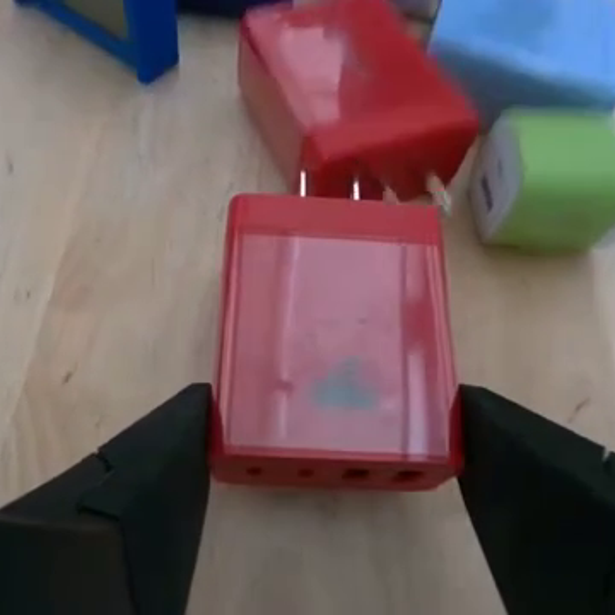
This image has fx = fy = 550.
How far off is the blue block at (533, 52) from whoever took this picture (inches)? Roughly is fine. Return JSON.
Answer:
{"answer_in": 6}
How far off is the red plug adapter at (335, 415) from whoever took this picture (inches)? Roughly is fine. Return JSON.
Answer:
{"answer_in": 4}
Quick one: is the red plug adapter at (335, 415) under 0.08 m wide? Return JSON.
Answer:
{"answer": true}
